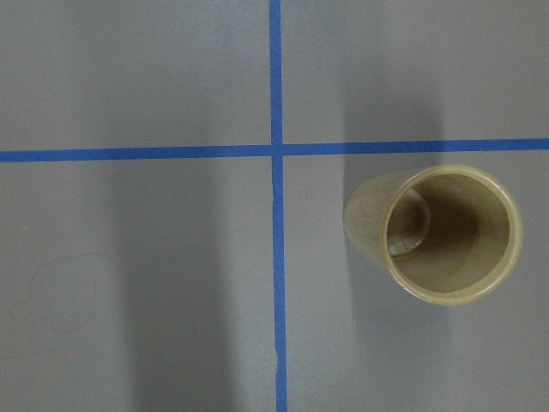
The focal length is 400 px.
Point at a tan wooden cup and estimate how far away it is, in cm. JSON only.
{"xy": [446, 233], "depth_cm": 31.6}
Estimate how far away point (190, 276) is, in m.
0.36
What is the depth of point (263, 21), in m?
0.34
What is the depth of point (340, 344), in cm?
36.0
